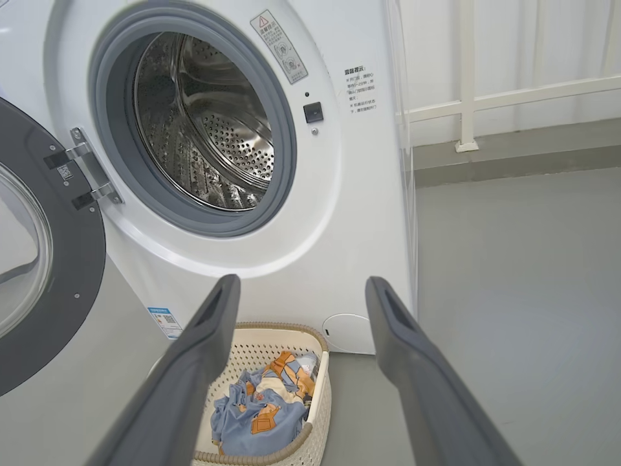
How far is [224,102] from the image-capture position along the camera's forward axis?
27.16 inches

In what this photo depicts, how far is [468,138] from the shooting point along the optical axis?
3.670 ft

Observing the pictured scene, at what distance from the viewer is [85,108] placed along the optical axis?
0.47 m

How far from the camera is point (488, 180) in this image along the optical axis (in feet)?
3.67

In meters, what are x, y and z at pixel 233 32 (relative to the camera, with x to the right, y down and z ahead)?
(-0.089, -0.234, 0.364)

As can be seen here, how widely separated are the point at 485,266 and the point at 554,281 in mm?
133

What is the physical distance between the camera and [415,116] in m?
1.11

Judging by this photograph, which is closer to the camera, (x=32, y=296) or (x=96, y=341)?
(x=32, y=296)

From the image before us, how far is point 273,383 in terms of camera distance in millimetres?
497

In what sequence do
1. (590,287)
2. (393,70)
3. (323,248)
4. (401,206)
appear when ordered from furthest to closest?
(590,287) > (323,248) > (401,206) > (393,70)

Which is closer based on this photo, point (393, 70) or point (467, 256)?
point (393, 70)

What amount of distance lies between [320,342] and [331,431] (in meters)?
0.15

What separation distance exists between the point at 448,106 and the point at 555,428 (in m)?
0.93

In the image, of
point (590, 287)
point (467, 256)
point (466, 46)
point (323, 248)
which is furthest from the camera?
point (466, 46)

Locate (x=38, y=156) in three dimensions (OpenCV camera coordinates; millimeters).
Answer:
(-398, -112, 437)

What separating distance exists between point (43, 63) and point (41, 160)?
0.455ft

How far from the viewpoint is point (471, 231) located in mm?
898

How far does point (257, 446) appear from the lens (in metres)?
0.43

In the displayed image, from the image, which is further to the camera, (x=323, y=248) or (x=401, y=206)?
(x=323, y=248)

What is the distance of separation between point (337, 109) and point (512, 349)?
0.51 metres

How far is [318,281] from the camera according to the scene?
0.53 metres

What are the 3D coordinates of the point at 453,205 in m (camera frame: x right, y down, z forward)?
(0.452, -0.086, 1.033)

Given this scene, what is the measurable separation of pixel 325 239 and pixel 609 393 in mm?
473
